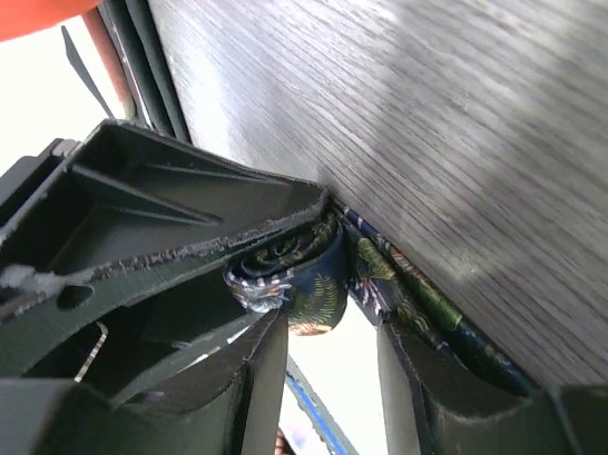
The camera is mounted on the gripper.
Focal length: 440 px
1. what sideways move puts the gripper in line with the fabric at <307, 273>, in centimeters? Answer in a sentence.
Relative to the jaws, the side-to-side position of the fabric at <307, 273> is 0.7 cm to the left.
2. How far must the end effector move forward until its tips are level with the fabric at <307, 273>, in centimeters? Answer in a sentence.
Along the gripper's pointing direction, the fabric at <307, 273> lies ahead of the fingertips by 0.7 cm.
